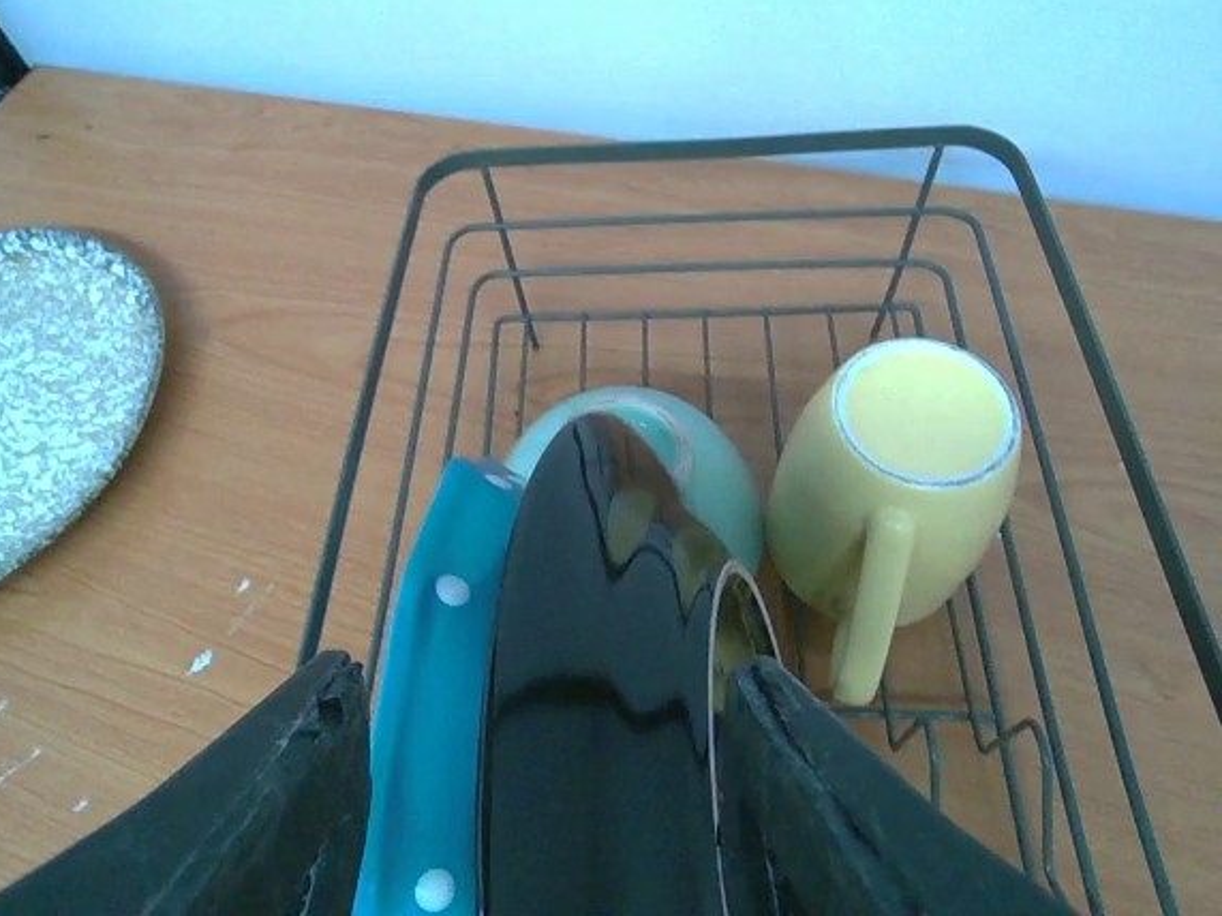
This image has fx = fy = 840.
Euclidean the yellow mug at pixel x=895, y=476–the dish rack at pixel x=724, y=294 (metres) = 0.217
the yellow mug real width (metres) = 0.073
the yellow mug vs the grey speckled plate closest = yellow mug
